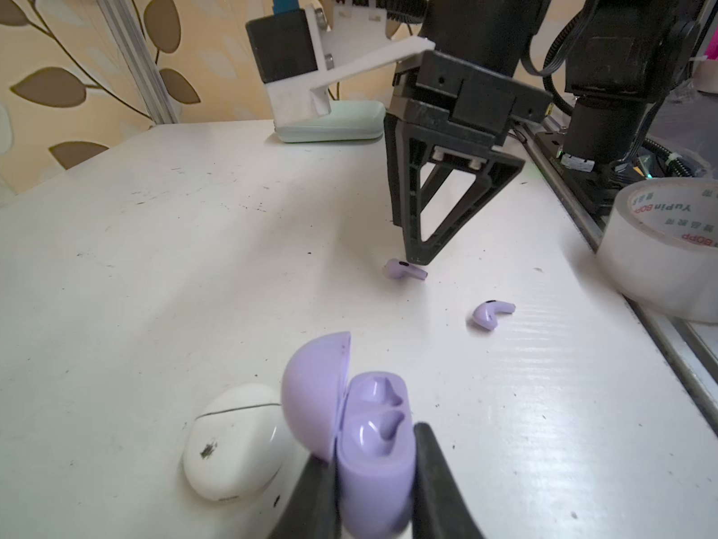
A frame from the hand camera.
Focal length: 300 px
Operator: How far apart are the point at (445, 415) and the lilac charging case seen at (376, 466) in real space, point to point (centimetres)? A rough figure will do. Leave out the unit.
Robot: 10
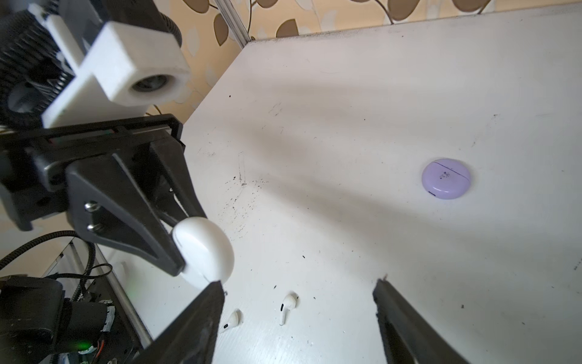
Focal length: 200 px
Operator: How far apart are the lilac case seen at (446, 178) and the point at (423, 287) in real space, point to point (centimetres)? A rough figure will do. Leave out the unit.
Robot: 12
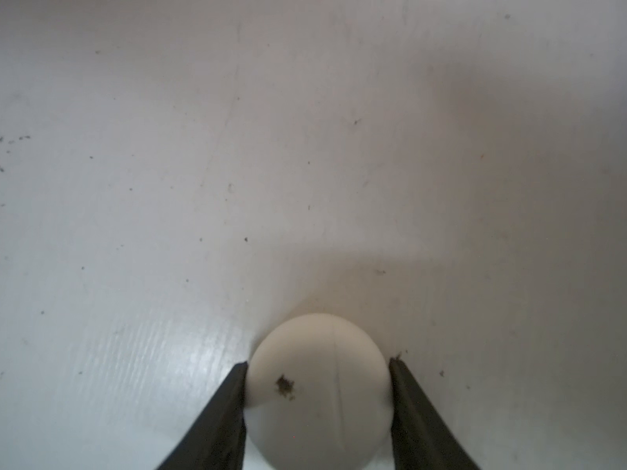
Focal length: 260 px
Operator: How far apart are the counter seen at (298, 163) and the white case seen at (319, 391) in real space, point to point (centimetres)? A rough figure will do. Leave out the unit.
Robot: 7
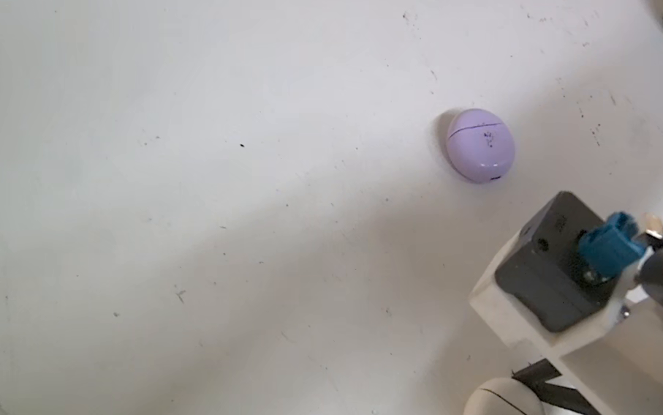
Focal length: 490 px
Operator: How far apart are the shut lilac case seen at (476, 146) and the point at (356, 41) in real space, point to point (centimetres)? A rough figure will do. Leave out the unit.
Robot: 11
